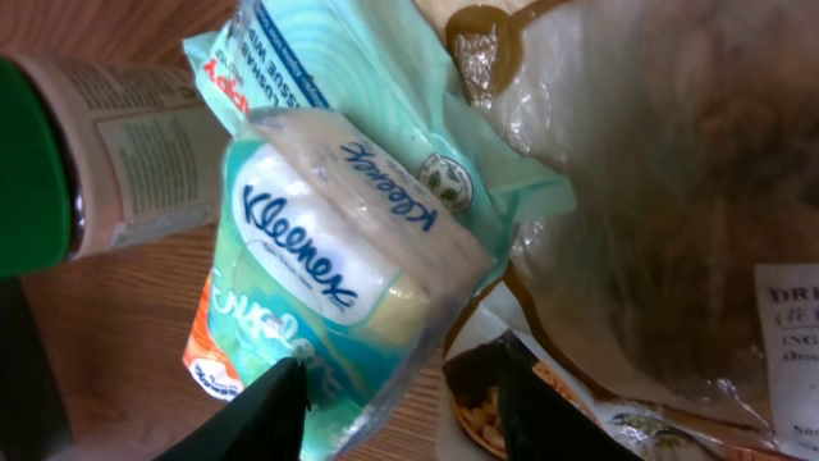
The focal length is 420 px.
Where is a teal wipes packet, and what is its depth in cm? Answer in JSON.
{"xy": [351, 266], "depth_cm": 7.5}
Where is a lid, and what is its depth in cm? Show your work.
Pixel: (35, 200)
Endpoints: (35, 92), (35, 269)
Size in the image = 269 − 92 = 177 px
Physical size ≈ 5.1 cm
Depth = focal length × physical size / size in the image = 420 × 5.1 / 177 = 12.1 cm
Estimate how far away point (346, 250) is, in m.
0.076
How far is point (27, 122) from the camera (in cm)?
10.8
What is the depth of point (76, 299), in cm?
29.2
